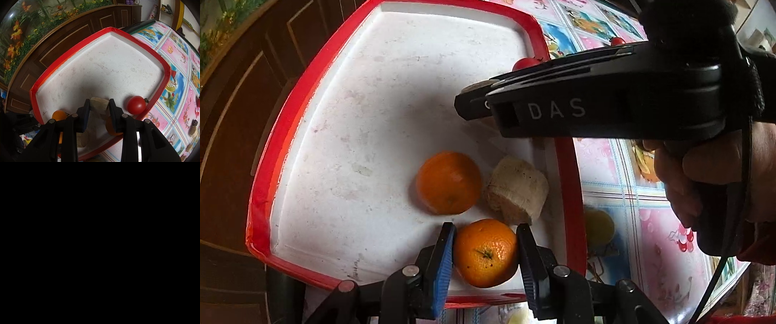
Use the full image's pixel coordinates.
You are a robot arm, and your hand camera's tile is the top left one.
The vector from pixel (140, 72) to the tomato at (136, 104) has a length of 7.7 centimeters.
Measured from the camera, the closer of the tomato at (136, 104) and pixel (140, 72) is the tomato at (136, 104).
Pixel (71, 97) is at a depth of 15.0 centimeters.
